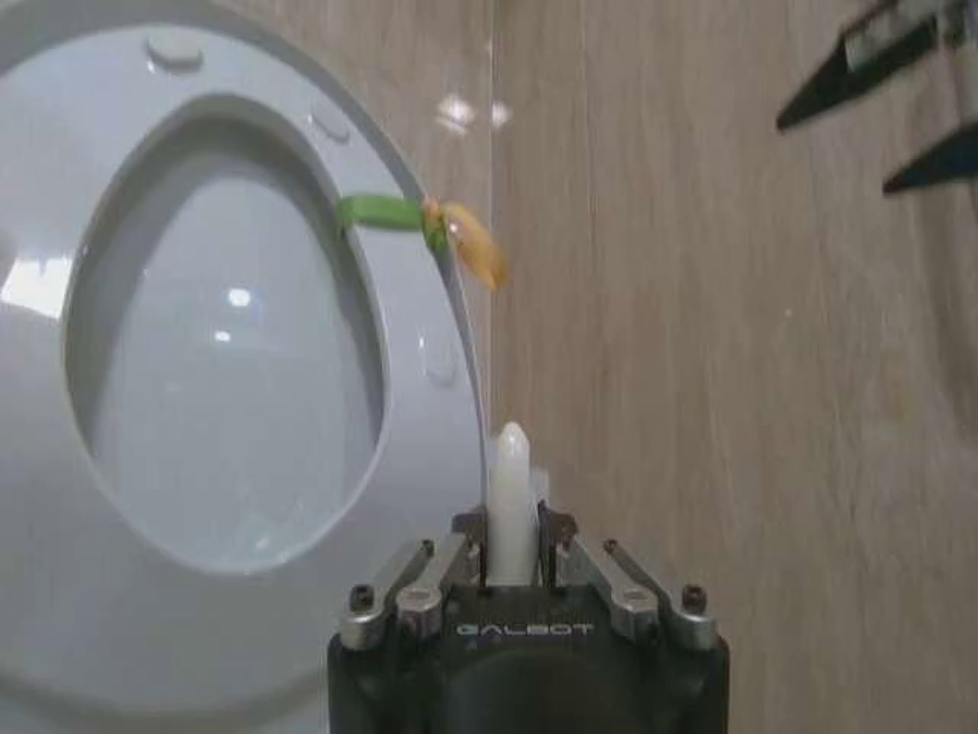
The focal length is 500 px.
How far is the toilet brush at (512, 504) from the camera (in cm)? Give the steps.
Real size ≈ 1.9 cm
Opposite edges: (486, 504), (537, 504)
Size in the image = 537 - 486 = 51 px
Depth = focal length · real size / size in the image = 500 · 1.9 / 51 = 18.6 cm
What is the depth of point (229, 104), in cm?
43.7
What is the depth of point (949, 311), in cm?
42.5
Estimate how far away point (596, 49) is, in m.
0.819
